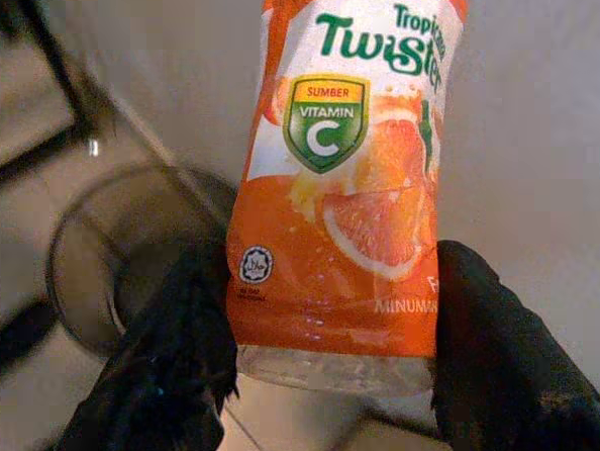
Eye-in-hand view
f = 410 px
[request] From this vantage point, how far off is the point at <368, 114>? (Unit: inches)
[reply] Its depth is about 3.2 inches.
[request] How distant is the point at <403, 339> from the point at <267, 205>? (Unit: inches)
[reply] About 1.4 inches apart.
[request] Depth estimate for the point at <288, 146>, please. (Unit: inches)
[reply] Close to 3.3 inches.
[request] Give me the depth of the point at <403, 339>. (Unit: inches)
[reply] The point at <403, 339> sits about 2.9 inches away.
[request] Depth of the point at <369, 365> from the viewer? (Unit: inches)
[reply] Roughly 3.1 inches from the viewpoint.
